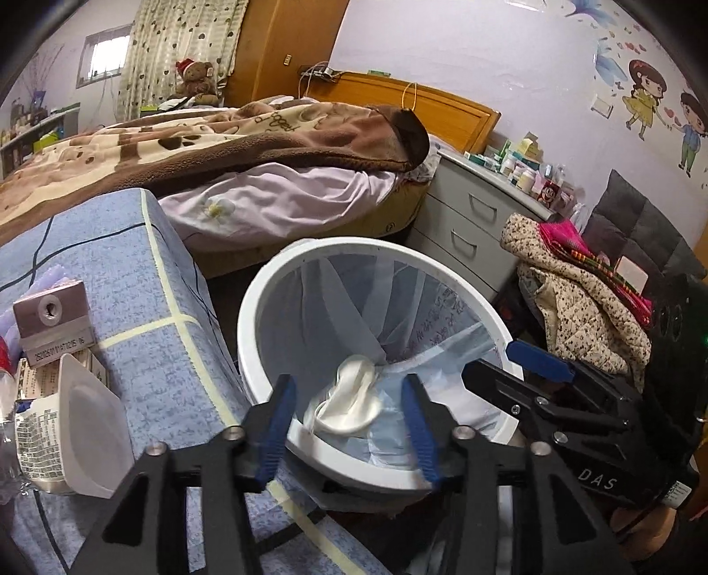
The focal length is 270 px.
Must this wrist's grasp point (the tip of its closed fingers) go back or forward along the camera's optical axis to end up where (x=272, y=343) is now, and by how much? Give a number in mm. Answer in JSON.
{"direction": "forward", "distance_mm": 84}

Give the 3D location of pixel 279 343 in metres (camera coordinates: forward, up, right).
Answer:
(0.231, -0.029, -0.062)

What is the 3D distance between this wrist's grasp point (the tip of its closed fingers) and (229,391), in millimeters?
77

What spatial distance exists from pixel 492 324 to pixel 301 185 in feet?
1.60

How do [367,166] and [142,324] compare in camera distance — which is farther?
[367,166]

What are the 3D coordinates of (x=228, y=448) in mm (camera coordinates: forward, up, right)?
(67, -40, -36)

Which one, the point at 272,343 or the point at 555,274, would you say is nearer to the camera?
the point at 272,343

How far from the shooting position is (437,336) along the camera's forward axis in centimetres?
31.4

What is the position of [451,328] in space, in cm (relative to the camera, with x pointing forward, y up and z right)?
(29.6, -2.1, 11.5)

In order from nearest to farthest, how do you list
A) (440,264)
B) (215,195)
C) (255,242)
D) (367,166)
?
(440,264) → (215,195) → (255,242) → (367,166)

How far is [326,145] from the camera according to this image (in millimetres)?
669

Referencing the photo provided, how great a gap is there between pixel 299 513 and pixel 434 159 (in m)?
0.91

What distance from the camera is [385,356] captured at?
372 mm

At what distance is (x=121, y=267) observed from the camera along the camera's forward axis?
0.578 ft

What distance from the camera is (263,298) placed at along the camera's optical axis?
0.20 meters

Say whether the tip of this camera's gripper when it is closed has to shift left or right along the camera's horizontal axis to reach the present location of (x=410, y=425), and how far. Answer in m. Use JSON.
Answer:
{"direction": "right", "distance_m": 0.023}

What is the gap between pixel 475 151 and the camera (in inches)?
36.42

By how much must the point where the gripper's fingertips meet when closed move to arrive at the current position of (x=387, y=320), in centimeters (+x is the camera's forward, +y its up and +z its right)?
(21.1, 2.2, 4.6)

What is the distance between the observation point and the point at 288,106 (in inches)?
34.31

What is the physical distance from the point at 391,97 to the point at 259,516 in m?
1.62

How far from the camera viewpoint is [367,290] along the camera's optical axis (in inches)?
12.40

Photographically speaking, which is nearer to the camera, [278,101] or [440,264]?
[440,264]

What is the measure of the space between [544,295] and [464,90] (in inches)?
45.12

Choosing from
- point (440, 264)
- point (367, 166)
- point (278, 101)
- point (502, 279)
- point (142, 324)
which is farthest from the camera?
point (278, 101)

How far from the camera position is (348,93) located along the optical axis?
1295mm

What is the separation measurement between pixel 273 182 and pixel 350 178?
0.21 m

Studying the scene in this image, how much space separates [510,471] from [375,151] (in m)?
0.83
